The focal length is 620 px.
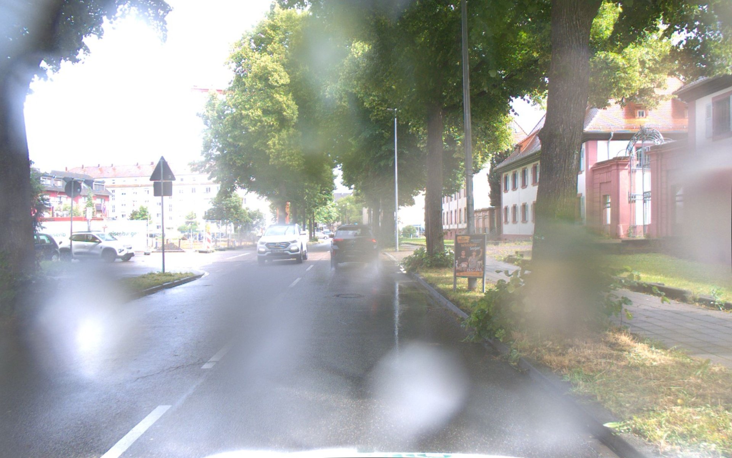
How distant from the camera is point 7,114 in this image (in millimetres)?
10201

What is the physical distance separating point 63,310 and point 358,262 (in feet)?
40.0

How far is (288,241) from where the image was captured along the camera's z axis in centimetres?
2641

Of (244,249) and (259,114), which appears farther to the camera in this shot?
(244,249)

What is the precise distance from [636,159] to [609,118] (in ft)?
9.82

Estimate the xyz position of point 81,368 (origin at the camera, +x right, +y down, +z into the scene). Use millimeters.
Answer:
(-3303, 1547, 7003)

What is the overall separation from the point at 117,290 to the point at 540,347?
1081 centimetres

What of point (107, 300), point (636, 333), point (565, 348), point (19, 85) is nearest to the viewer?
point (565, 348)

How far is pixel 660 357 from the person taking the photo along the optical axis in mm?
6286

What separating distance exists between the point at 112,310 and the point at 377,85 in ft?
39.2

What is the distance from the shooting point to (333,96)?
4081 centimetres

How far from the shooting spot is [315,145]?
5729 cm

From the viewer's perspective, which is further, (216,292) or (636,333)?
(216,292)

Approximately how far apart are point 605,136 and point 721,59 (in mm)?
29951

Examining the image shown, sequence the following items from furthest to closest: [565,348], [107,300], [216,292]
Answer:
[216,292]
[107,300]
[565,348]

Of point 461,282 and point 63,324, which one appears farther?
point 461,282

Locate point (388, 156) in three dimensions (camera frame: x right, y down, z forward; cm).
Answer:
(120, -466, 4382)

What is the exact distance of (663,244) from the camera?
26.9 metres

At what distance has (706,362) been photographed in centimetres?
601

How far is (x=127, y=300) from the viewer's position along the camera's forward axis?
1373cm

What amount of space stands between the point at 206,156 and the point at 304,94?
9.20 m

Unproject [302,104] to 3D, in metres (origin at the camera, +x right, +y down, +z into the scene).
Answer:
(-5.13, -8.54, 45.77)

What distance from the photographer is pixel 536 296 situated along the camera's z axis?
22.7 feet
